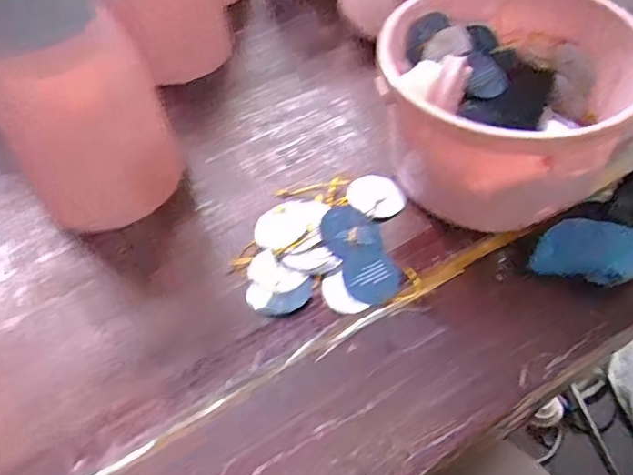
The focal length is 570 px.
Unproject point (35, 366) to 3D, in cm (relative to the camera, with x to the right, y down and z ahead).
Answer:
(-23.1, 10.6, 47.3)

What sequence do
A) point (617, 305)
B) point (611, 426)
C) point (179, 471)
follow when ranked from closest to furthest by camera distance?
point (179, 471) → point (617, 305) → point (611, 426)

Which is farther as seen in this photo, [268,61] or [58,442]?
[268,61]

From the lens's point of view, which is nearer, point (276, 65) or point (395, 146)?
point (395, 146)

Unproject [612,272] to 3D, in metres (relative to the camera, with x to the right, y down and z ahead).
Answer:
(0.255, 0.030, 0.483)

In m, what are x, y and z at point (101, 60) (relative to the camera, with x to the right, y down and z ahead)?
(-0.189, -0.156, 0.510)

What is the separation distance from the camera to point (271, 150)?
2.013 ft

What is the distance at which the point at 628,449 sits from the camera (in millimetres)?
1062

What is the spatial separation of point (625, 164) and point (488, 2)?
21.3cm

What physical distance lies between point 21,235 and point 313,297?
29.1 cm

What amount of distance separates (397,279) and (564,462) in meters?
0.840

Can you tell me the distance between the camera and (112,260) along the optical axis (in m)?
0.538

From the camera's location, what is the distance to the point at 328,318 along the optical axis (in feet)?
1.555

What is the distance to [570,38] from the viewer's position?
1.761ft

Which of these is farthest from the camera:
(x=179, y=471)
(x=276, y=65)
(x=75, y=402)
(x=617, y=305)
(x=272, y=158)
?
(x=276, y=65)

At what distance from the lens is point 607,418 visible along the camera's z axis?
1.116 metres

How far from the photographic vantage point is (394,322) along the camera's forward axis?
458 mm

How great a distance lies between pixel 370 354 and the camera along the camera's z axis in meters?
0.448

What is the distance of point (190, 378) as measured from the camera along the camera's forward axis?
45.1cm

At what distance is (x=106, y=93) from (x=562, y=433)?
1033mm

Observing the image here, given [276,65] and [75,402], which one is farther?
[276,65]

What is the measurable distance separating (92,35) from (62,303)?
235mm

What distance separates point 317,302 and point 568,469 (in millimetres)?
869
